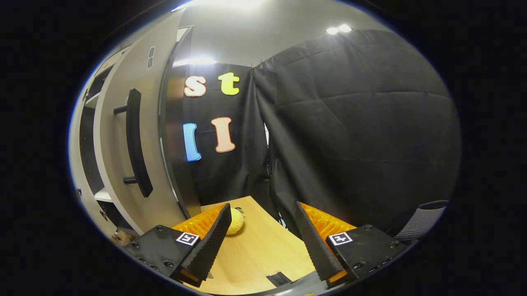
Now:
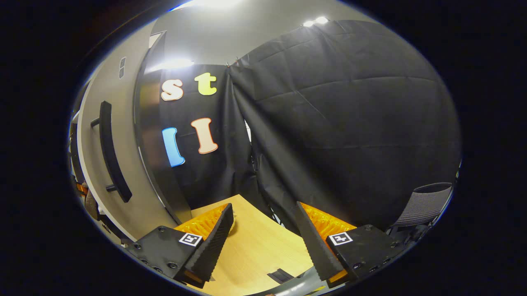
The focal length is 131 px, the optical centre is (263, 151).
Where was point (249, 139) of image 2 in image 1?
[267, 143]
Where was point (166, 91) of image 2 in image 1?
[189, 86]
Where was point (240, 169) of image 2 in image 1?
[254, 171]
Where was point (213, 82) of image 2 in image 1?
[236, 83]
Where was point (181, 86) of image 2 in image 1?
[204, 83]
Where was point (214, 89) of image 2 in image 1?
[236, 89]
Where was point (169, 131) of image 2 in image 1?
[189, 126]
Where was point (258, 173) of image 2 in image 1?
[272, 177]
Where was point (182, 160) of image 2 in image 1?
[198, 156]
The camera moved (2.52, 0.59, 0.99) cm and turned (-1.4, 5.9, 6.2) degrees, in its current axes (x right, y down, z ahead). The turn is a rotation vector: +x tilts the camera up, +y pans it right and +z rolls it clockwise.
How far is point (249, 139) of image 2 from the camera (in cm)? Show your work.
Match in image 1: (267, 143)
Lens distortion: small
Without the rotation = (267, 143) rotated by (1.4, -5.9, -6.2) degrees = (252, 140)
Parallax in x = 252 - 249 = 3 px, too small to triangulate
Depth by eye ≈ 109.0 cm
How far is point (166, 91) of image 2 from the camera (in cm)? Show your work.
Match in image 1: (189, 86)
Lens distortion: too large to triangulate
Depth by eye ≈ 68.7 cm
